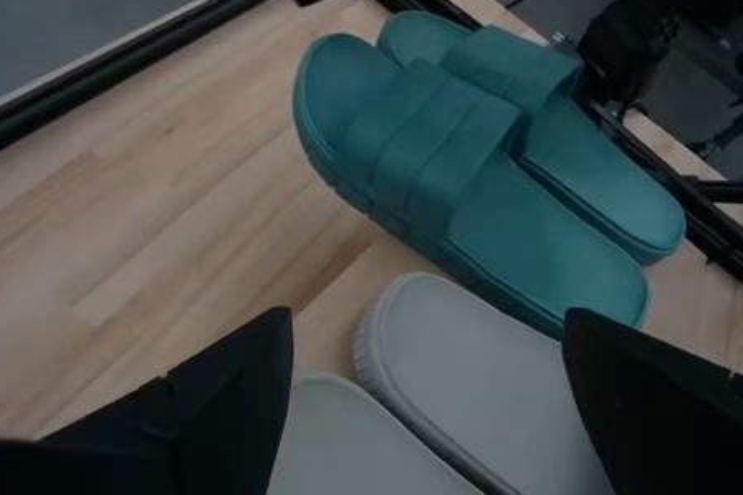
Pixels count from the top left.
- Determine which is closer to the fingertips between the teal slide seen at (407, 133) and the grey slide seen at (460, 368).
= grey slide
